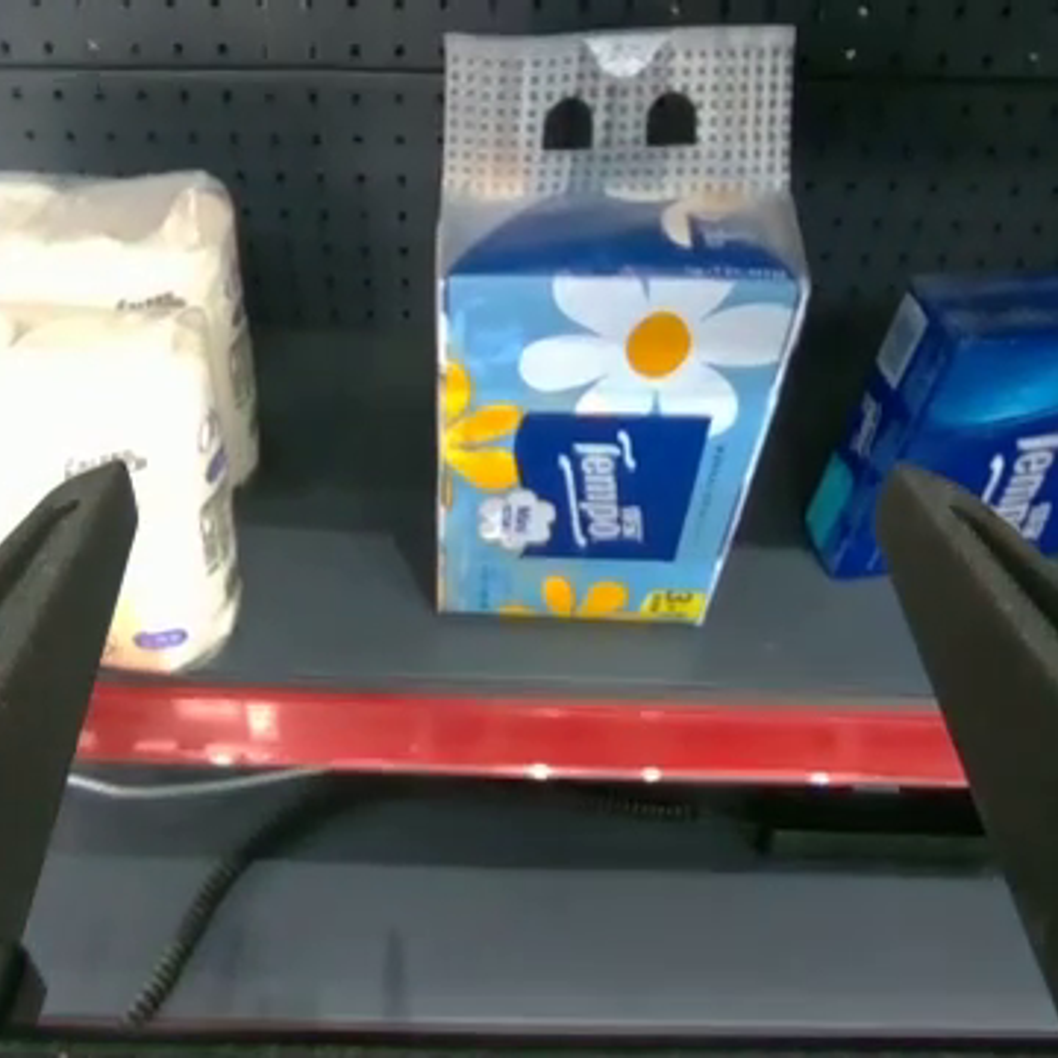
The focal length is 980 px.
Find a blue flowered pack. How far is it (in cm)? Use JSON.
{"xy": [621, 268], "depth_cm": 34.8}
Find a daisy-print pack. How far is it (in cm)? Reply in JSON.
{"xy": [1038, 371], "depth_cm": 42.3}
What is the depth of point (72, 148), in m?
0.576
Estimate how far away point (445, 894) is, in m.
0.808
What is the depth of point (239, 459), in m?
0.538
